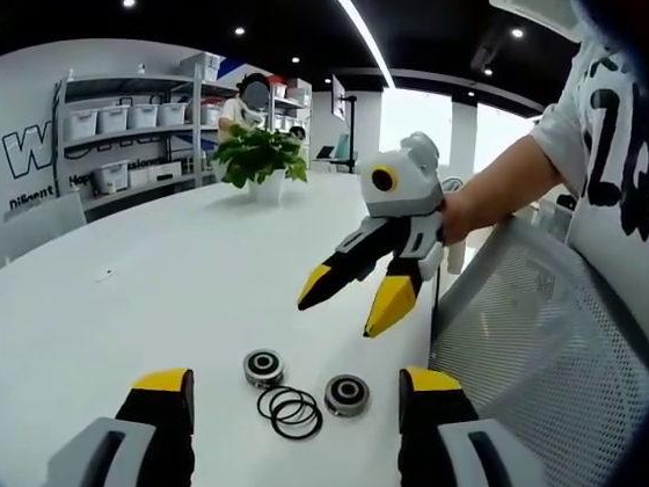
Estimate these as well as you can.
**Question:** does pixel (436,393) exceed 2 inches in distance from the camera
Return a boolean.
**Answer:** True

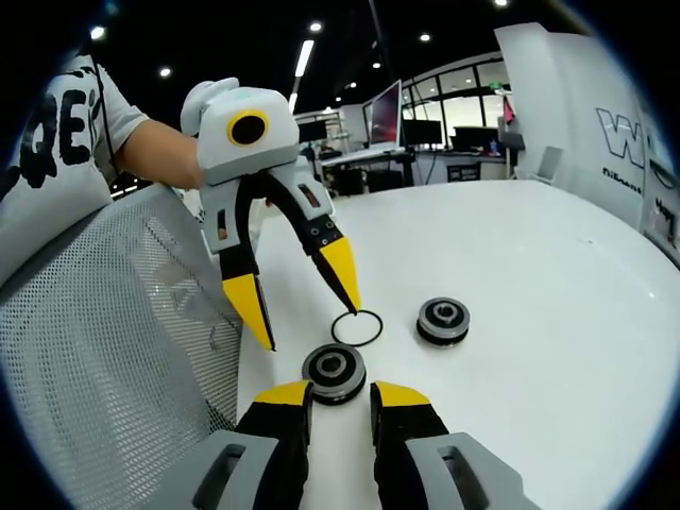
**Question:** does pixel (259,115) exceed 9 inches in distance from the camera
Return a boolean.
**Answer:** False

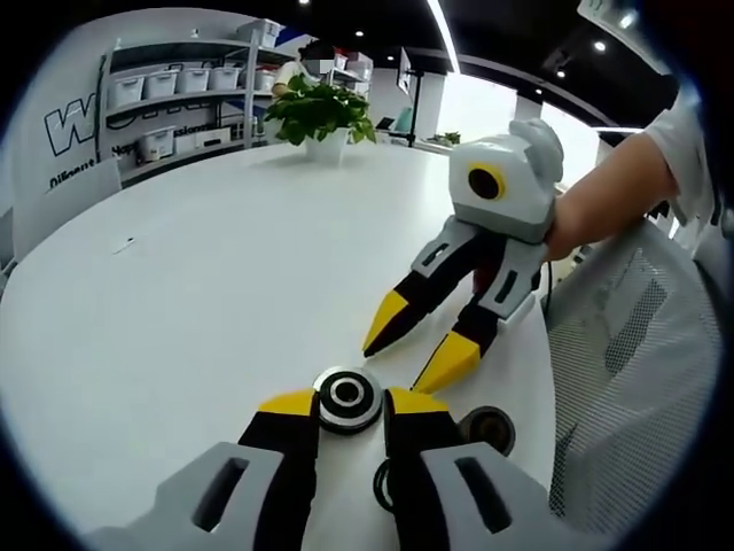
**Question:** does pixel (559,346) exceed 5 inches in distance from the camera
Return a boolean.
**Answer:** True

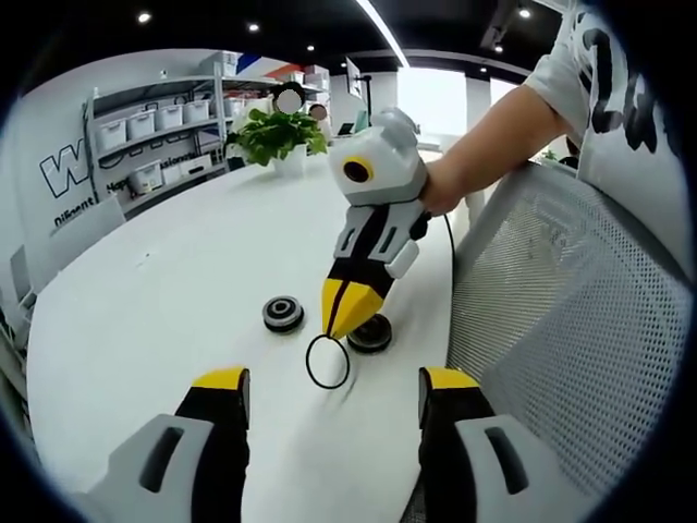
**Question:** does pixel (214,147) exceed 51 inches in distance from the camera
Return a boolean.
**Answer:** True

